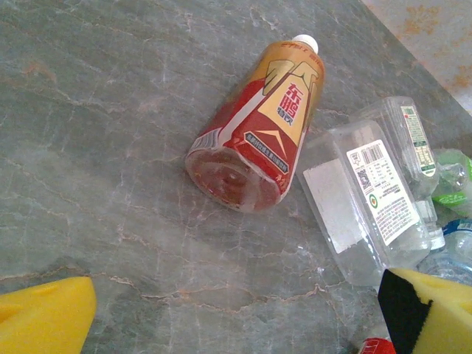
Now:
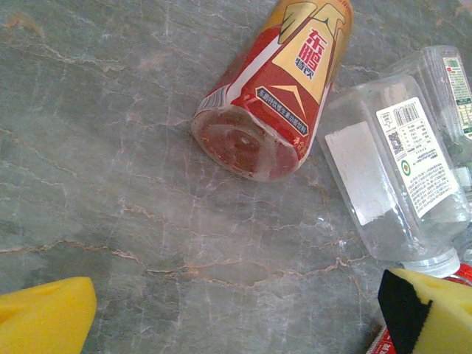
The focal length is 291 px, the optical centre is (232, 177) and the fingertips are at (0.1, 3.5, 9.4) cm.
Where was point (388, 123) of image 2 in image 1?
[357, 162]
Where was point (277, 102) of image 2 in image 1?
[262, 145]
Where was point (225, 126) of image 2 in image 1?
[216, 164]
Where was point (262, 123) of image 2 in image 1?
[249, 162]
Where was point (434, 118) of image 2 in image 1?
[396, 157]
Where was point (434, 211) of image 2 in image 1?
[399, 240]
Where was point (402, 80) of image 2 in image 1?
[368, 124]
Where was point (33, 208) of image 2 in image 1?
[38, 236]
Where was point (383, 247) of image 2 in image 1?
[356, 273]
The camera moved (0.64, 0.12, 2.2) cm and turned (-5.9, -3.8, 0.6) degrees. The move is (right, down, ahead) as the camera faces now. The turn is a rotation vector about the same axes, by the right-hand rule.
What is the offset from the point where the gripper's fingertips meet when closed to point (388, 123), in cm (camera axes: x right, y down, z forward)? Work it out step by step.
Match in image 1: (357, 162)
Lens distortion: small
Corrected for the turn = (357, 162) rotated by (5.9, 3.8, -0.6) degrees = (382, 129)
Disparity in x = 382 − 388 = -6 px, too small to triangulate
Depth by eye ≈ 21.6 cm
Right of the camera ≈ 11.7 cm
Down from the camera ≈ -4.1 cm
Offset = (right, down, depth) − fingertips = (11.7, -4.1, 21.6) − (0.1, 3.5, 9.4) = (11.6, -7.6, 12.2) cm
Would closing now pinch that exact spot? no
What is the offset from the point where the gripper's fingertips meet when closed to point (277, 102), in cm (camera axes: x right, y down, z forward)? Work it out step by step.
Match in image 1: (262, 145)
Lens distortion: small
Corrected for the turn = (262, 145) rotated by (5.9, 3.8, -0.6) degrees = (282, 113)
Disparity in y = 113 − 102 = 11 px
Pixels from centre = 113 − 177 = -64 px
Depth = (focal length × move down − pixels from centre × move ahead) ÷ disparity = (291 × 0.12 − (-64) × 2.2) ÷ 11 = (34.92 − (-140.8)) ÷ 11 = 175.72 ÷ 11 = 16.0 cm
Right of the camera = (x − centre x) × depth ÷ focal length = (277 − 232) × 16.0 ÷ 291 = 2.5 cm
Down from the camera = (y − centre y) × depth ÷ focal length = (102 − 177) × 16.0 ÷ 291 = -4.1 cm
Offset = (right, down, depth) − fingertips = (2.5, -4.1, 16.0) − (0.1, 3.5, 9.4) = (2.4, -7.6, 6.6) cm
Would closing now pinch that exact spot? no
